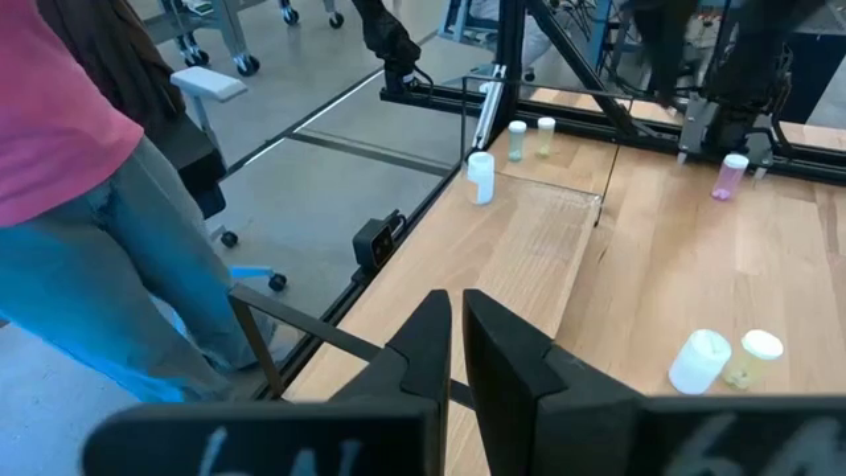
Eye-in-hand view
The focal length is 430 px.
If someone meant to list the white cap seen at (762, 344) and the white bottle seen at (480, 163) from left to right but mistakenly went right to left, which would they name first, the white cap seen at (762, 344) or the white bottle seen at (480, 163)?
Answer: the white cap
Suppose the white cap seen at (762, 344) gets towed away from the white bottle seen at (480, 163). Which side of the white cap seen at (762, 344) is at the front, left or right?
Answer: right
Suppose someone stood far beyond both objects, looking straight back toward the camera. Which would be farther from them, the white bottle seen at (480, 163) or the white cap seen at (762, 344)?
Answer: the white cap
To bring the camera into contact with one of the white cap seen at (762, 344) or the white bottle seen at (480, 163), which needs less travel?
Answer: the white cap
